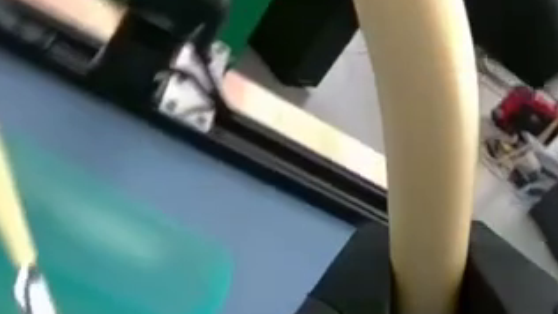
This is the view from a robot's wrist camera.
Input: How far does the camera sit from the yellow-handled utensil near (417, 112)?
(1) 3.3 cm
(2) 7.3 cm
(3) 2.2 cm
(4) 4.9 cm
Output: (2) 7.3 cm
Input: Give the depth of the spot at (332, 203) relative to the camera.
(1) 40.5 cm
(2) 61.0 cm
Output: (2) 61.0 cm
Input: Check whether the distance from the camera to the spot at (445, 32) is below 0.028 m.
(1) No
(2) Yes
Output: (1) No
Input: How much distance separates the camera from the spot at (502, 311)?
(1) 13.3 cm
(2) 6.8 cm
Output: (2) 6.8 cm
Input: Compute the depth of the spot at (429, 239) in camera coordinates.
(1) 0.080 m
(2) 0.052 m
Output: (1) 0.080 m
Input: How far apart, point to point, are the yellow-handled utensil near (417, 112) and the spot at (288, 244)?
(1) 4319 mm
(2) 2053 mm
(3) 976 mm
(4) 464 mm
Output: (4) 464 mm
